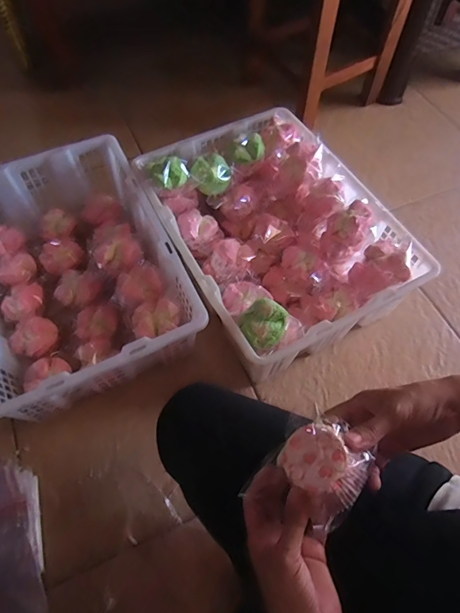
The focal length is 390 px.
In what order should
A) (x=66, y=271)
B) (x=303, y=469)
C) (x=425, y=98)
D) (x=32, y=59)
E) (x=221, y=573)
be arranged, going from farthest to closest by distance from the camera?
1. (x=425, y=98)
2. (x=32, y=59)
3. (x=66, y=271)
4. (x=221, y=573)
5. (x=303, y=469)

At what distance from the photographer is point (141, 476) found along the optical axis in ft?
2.05

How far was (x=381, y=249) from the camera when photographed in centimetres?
64.3

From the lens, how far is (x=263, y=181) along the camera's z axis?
32.12 inches

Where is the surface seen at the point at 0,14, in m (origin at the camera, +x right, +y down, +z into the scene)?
(-0.506, -0.643, 0.858)

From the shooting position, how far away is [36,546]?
0.56m

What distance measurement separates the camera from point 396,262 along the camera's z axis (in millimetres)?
619

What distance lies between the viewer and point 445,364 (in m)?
0.72

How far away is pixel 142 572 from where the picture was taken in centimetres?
56.3

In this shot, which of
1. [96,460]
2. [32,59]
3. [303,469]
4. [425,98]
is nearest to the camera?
[303,469]

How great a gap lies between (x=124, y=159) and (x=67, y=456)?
545 mm

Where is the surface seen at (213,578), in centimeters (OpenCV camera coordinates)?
(-2.3, 38.7, 55.4)

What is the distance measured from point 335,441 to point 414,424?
3.08 inches

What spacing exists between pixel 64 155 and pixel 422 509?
81.1cm

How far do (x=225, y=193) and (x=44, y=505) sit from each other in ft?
2.01

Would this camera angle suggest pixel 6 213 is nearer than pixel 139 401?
No

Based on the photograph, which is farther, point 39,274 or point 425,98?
point 425,98

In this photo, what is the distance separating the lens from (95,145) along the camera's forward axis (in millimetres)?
785

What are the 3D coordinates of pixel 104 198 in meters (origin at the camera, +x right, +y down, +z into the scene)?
(-0.274, -0.237, 0.852)

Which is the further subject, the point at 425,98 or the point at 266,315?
the point at 425,98

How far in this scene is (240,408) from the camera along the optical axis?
0.51 m

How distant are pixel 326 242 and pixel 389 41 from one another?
24.34 inches

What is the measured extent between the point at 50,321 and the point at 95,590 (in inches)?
16.71
